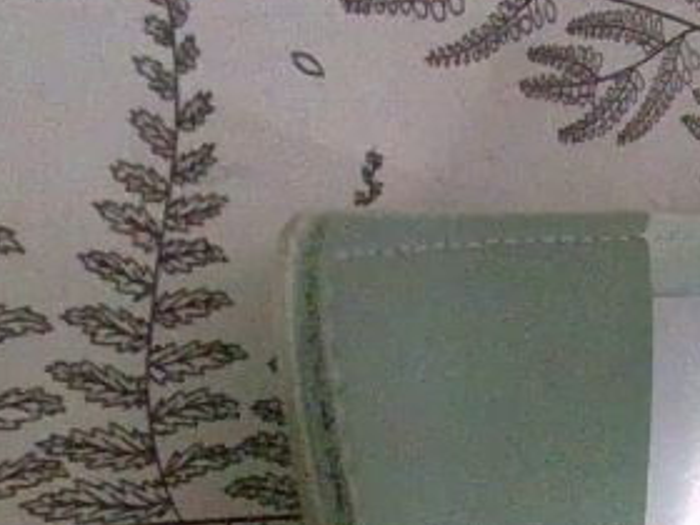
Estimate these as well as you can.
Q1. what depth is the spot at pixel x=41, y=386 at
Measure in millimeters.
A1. About 73 millimeters.

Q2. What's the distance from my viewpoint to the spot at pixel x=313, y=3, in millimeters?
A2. About 85 millimeters.

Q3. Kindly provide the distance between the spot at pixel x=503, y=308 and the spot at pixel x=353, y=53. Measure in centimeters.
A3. About 2.7 centimeters.

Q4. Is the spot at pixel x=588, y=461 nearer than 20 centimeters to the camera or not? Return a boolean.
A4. True

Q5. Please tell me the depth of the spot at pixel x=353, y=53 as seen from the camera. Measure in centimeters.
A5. About 8.8 centimeters.

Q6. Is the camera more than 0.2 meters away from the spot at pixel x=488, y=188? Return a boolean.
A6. False

